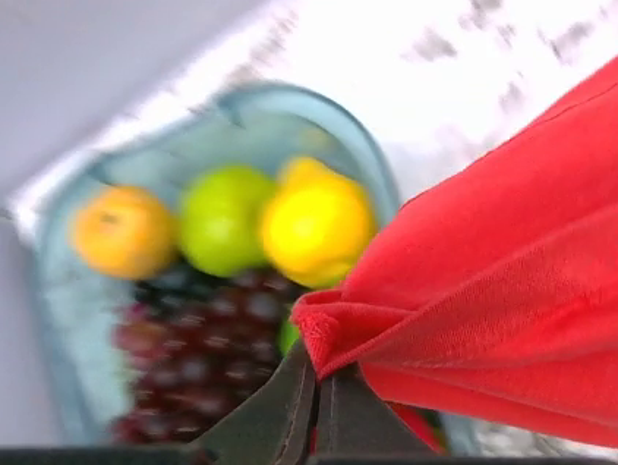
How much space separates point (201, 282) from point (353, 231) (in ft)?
0.37

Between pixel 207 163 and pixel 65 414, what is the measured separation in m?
0.27

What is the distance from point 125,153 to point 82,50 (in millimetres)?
82

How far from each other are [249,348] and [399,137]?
0.17 metres

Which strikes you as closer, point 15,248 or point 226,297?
point 226,297

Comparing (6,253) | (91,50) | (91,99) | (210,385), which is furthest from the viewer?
(6,253)

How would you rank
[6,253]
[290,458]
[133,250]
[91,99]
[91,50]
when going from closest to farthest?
1. [290,458]
2. [133,250]
3. [91,50]
4. [91,99]
5. [6,253]

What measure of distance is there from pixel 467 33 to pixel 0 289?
424 mm

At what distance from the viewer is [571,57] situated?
33.6 centimetres

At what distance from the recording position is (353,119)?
0.30m

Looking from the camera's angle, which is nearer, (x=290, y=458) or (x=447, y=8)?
(x=290, y=458)

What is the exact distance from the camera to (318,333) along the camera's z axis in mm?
133

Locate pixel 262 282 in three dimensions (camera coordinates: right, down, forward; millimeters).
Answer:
(-27, 31, 349)

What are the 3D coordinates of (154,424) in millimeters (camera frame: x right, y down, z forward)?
(-87, 109, 324)

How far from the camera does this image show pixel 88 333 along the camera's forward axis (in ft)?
1.54

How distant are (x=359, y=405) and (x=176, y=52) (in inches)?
15.44

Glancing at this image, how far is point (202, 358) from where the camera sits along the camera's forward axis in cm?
32.0

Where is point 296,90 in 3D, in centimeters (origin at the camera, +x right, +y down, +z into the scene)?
(-0.6, -7.6, 31.7)

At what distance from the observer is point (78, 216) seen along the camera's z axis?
14.37 inches

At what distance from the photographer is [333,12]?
0.40 m

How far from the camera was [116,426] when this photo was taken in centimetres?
33.0

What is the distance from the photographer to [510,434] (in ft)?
1.09

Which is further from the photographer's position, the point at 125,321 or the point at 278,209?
the point at 125,321
